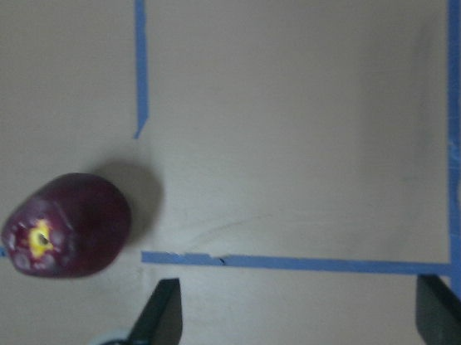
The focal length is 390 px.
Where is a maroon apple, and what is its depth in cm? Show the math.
Location: (69, 230)
Opposite edges: (39, 190), (97, 270)
Size in pixels = sqrt((97 - 39)**2 + (270 - 190)**2) = 99 px
True size ~ 7.1 cm
Distance = focal length * true size / size in pixels = 390 * 7.1 / 99 = 28.0 cm
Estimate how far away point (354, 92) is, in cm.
29.2
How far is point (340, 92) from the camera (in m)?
0.293
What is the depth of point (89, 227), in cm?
26.9
